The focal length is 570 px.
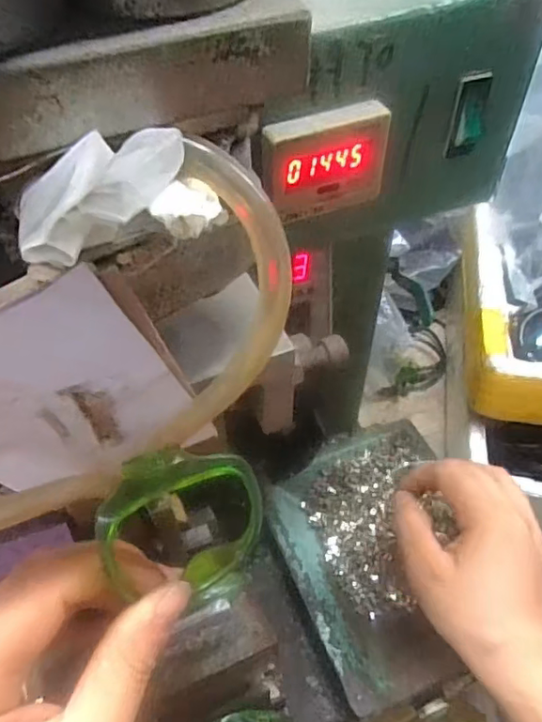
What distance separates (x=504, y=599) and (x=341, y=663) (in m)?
0.12

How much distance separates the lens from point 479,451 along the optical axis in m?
0.45

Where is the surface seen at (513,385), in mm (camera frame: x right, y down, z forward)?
(174, 19, 415)

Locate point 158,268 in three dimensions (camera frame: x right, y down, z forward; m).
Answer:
(-0.029, -0.023, 0.145)

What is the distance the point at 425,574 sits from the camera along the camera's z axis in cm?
31.5

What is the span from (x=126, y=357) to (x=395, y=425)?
373 millimetres

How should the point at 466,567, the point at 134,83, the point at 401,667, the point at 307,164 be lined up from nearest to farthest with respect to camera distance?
1. the point at 134,83
2. the point at 307,164
3. the point at 466,567
4. the point at 401,667

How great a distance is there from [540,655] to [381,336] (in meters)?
0.38

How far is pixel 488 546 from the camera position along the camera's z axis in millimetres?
310

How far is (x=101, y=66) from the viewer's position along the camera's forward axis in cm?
10.6

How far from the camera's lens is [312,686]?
1.208ft

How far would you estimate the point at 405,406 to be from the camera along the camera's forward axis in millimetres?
577

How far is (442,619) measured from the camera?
0.31 meters

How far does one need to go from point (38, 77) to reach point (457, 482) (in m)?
0.31

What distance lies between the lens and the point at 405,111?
226 millimetres

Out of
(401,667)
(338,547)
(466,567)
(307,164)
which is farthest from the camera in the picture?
(338,547)

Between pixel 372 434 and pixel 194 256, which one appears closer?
pixel 194 256

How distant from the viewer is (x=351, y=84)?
0.684 ft

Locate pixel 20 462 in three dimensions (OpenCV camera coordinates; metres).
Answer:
(-0.073, 0.029, 0.158)

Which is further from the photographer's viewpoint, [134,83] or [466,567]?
[466,567]

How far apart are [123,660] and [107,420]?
7.8cm

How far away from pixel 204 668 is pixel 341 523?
0.642 ft

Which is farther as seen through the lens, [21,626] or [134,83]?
[21,626]
